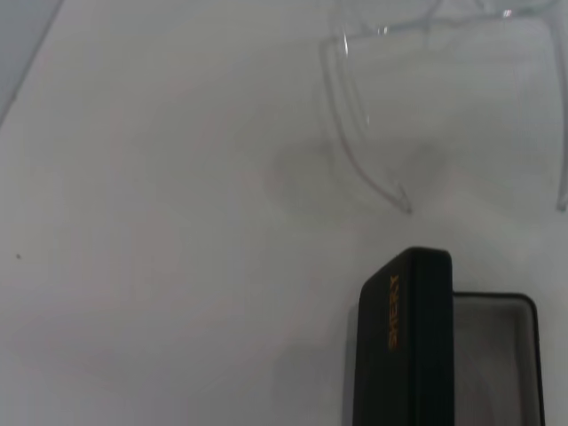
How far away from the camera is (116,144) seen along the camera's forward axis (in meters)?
0.397

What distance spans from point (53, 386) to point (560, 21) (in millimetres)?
386

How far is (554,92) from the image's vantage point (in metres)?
0.326

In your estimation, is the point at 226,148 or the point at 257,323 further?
the point at 226,148

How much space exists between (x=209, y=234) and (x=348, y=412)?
13.7 cm

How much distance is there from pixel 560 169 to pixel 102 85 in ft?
1.078

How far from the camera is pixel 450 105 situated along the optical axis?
34.0 centimetres

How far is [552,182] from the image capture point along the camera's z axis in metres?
0.305

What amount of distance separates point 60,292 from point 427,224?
0.237m

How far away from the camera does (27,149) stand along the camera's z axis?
0.420 m

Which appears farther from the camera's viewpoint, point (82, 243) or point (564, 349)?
point (82, 243)

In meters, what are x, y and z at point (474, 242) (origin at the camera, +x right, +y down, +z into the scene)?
(0.109, 0.015, 0.302)

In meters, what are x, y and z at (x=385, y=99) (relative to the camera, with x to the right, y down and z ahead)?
(0.070, -0.076, 0.354)

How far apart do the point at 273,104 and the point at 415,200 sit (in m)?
0.122

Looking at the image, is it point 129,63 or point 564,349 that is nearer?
point 564,349

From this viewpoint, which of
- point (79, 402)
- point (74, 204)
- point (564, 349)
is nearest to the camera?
point (564, 349)

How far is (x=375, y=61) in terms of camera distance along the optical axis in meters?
0.368

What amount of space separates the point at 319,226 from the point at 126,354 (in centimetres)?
13.9

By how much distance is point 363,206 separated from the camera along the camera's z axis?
32.7cm

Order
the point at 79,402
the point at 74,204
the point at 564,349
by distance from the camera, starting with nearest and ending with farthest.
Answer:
the point at 564,349, the point at 79,402, the point at 74,204

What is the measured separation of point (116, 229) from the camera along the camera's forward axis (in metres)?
0.367

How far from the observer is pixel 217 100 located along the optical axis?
1.278 ft

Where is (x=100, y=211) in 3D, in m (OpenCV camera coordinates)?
(-0.123, -0.003, 0.377)
